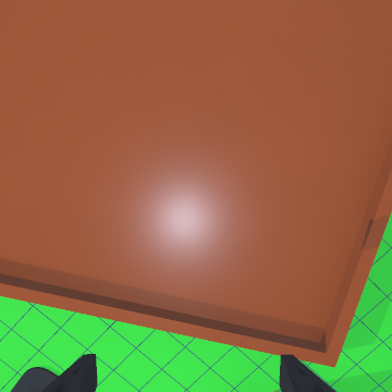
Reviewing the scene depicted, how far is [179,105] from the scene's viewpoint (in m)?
0.17

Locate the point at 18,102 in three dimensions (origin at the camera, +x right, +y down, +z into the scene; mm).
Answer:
(-83, -44, 163)

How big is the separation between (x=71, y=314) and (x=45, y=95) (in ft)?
0.37

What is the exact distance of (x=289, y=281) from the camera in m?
0.18

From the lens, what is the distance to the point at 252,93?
0.543ft

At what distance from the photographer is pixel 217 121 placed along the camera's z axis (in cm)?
16.8

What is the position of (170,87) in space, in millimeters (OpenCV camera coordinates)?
(-12, -50, 164)

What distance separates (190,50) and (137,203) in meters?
0.07

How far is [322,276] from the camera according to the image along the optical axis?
18.5 cm

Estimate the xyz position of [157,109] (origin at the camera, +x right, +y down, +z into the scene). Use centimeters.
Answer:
(-1.8, -4.1, 16.6)

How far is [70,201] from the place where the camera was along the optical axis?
0.568 feet

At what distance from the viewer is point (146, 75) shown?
0.16 metres

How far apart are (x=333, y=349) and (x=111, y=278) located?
11.9cm

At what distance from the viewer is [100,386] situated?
198 mm

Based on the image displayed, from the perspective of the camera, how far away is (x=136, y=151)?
169 mm
